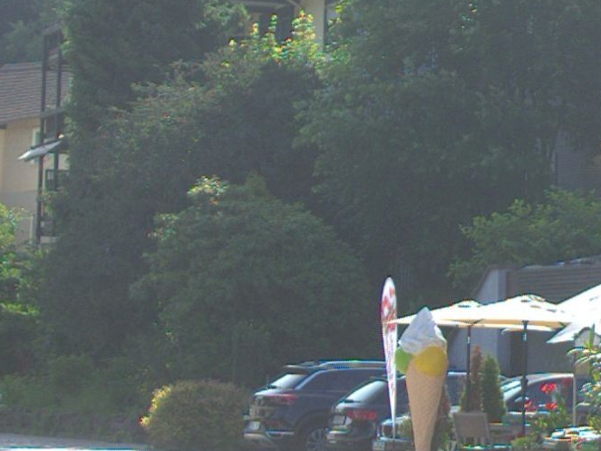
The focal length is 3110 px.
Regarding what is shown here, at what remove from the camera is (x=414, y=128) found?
2240 inches

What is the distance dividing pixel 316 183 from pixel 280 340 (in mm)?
10003

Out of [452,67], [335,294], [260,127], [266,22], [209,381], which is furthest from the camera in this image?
[266,22]

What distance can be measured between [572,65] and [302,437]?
12229 millimetres

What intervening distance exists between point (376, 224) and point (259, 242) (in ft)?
9.16

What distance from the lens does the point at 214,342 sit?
5660cm

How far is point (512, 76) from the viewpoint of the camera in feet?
194

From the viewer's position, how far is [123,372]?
63.6 metres

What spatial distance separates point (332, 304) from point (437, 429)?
16672 mm

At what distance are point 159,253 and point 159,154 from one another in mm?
1993

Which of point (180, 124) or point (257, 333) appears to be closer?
point (257, 333)

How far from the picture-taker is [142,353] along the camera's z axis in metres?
65.5

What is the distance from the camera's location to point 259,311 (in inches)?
2225

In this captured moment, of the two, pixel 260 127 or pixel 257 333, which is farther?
pixel 260 127

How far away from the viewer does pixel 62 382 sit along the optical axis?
226 feet

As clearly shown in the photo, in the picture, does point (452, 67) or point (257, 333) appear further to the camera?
point (452, 67)

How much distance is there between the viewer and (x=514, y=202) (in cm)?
5696

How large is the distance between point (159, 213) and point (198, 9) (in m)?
9.39

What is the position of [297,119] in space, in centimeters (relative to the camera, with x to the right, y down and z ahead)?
(-5, -207, 6120)

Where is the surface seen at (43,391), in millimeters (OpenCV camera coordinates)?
(-5433, 3503, 66241)

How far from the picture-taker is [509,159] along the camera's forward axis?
5617 cm

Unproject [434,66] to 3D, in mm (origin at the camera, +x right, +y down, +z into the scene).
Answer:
(2541, -2998, 59031)

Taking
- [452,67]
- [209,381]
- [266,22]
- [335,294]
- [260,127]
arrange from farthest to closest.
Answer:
[266,22], [452,67], [260,127], [335,294], [209,381]
